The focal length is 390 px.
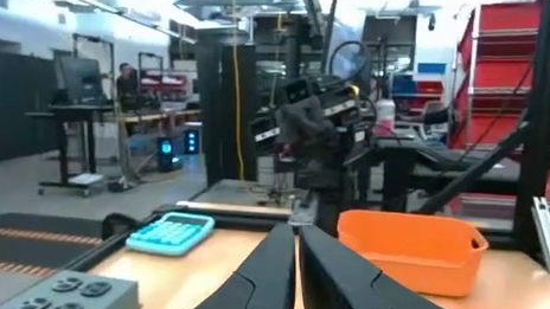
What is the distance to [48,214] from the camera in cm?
374.3

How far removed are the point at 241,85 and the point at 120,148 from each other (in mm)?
1927

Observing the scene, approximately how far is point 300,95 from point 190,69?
5.41 metres

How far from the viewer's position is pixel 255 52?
452.5 centimetres

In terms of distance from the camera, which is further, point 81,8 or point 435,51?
point 81,8

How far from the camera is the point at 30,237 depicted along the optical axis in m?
3.15

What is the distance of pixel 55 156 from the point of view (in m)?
5.25

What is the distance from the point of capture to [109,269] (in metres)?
0.59

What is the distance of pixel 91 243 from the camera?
3.03 m

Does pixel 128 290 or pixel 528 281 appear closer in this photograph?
pixel 128 290

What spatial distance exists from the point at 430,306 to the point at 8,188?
5354mm

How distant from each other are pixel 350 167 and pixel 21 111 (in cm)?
494.9

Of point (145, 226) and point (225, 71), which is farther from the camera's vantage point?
point (225, 71)

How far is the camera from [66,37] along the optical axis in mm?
5121

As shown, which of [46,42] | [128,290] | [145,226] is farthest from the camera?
[46,42]

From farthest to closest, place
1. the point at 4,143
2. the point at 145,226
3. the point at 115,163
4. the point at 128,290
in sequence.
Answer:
the point at 115,163 → the point at 4,143 → the point at 145,226 → the point at 128,290

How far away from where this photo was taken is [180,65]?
5728 millimetres

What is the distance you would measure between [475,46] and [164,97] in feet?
14.46

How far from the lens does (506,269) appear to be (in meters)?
0.62

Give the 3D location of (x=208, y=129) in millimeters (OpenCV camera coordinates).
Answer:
(-820, -299, 4697)

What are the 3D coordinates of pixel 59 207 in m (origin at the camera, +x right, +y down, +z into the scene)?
(-2.279, 0.565, 3.981)

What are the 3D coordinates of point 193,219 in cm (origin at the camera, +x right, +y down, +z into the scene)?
(-16.5, 13.2, 77.0)

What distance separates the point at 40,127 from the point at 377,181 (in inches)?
195.49
